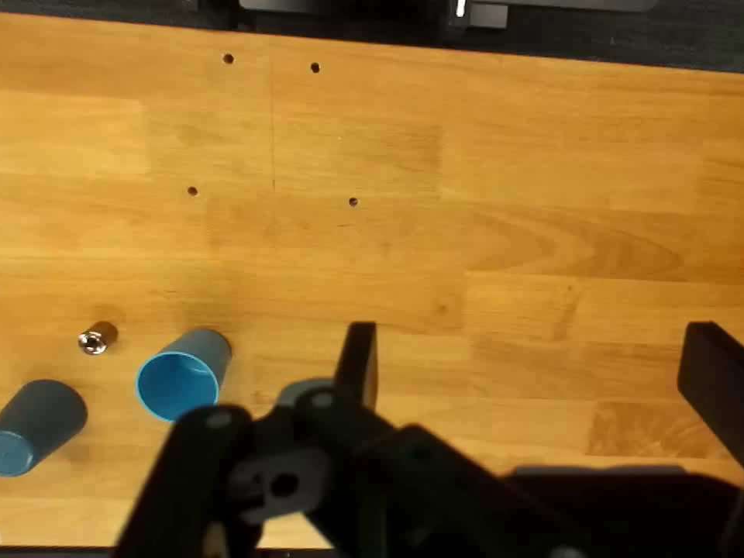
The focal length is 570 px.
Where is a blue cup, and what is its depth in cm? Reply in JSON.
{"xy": [180, 377], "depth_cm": 59.2}
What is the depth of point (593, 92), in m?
0.556
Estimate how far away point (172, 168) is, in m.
0.566
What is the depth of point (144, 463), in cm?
67.1
